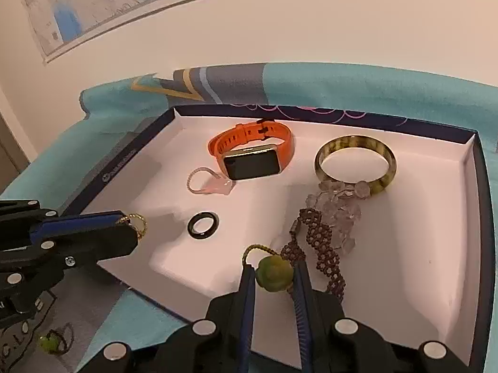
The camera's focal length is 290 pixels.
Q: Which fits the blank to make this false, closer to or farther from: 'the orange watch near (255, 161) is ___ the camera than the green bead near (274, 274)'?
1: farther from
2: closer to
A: 2
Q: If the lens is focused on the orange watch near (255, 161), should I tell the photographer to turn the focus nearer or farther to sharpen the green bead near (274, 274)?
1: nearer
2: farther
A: 1
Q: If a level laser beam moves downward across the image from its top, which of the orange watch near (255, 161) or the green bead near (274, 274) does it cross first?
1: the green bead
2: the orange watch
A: 2
